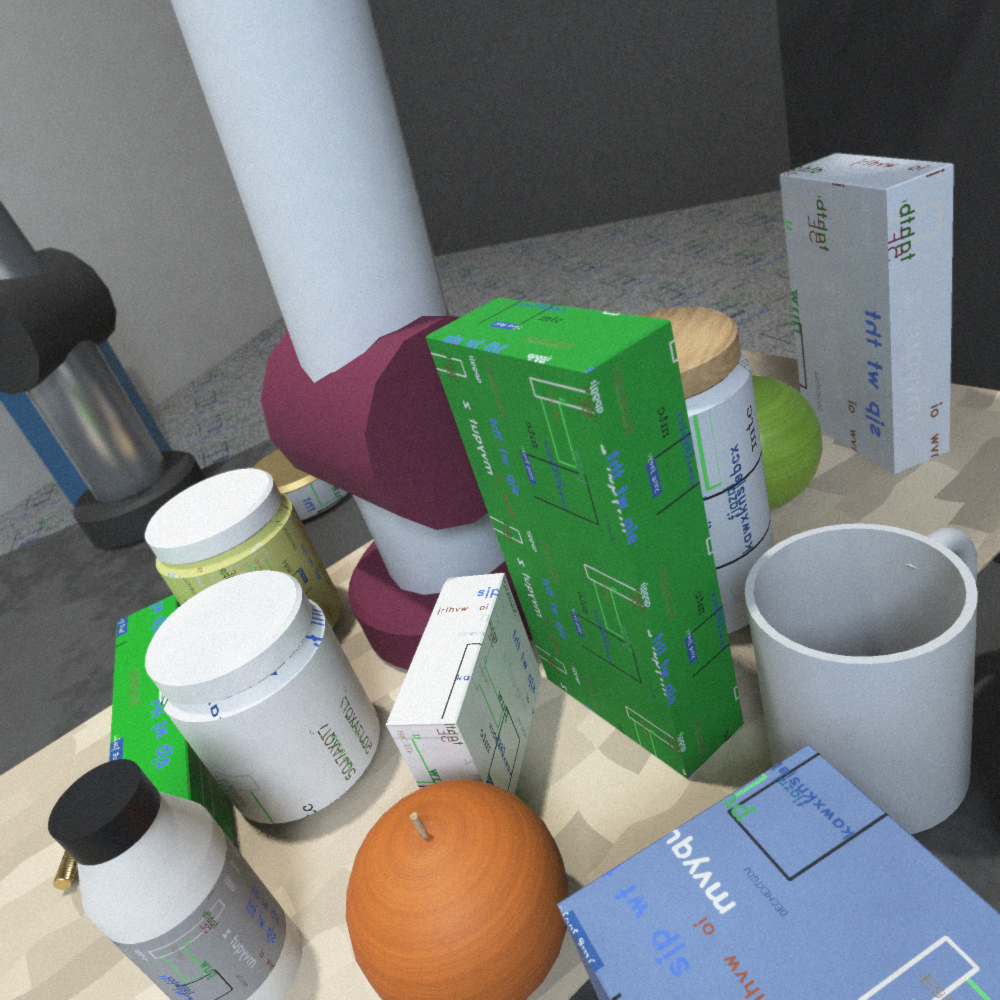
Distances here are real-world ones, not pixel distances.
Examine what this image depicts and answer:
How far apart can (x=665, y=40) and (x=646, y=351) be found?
129.15 inches

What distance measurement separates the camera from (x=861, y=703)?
9.53 inches

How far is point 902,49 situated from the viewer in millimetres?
697

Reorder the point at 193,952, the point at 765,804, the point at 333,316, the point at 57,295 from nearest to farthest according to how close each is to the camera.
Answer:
the point at 765,804 → the point at 193,952 → the point at 333,316 → the point at 57,295

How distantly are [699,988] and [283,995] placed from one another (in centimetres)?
17.0

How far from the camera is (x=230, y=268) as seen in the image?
3.468m

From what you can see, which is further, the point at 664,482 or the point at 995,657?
the point at 995,657

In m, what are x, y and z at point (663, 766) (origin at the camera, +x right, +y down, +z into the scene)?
(0.069, 0.112, 0.326)

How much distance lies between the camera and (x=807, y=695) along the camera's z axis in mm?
252

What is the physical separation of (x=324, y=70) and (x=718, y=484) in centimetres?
22.6

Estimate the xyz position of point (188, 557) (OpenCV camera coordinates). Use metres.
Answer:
(-0.164, 0.030, 0.408)

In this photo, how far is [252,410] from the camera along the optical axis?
2.732 m

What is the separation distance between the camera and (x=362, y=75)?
307 millimetres

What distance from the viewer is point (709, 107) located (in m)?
3.046

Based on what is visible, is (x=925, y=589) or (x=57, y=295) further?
(x=57, y=295)

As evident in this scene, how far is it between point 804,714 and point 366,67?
11.53 inches

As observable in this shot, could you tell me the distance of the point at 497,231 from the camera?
3685 mm

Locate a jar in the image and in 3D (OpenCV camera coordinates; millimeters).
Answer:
[264, 695], at (-97, 80, 318)
